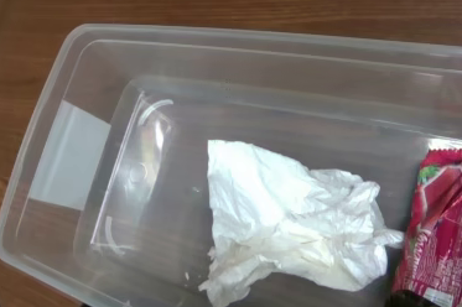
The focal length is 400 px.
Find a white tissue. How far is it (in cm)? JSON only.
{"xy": [297, 225], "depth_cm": 27.0}
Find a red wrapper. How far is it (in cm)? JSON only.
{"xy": [455, 172], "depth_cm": 25.3}
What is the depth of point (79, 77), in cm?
32.4
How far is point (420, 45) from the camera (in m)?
0.203
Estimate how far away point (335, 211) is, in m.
0.263
